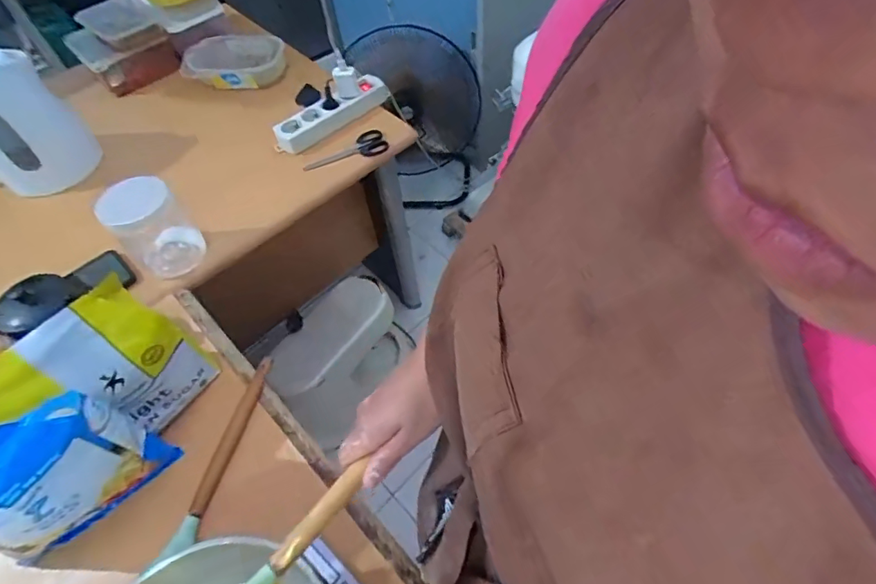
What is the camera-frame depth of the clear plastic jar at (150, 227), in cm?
70.0
